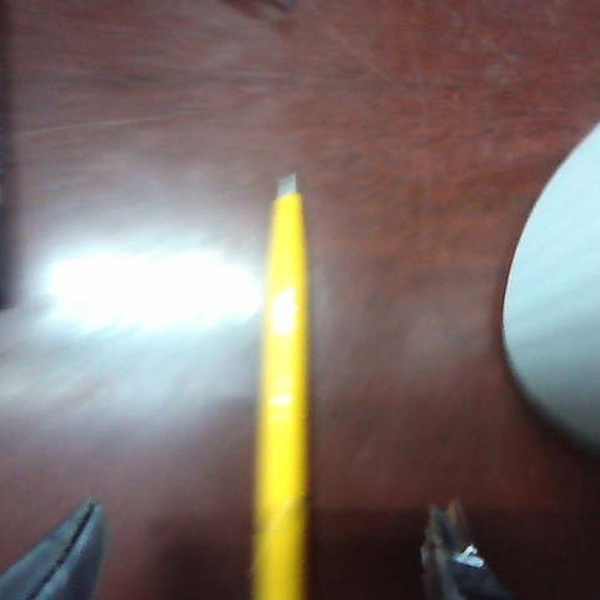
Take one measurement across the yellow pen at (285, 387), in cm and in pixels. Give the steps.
Actual span ≈ 1.3 cm
Edges: (257, 387), (308, 388)
Span in pixels = √((308 − 257)² + (388 − 387)²) = 51 px
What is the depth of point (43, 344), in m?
0.139
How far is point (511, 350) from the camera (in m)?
0.135
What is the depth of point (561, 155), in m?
0.155
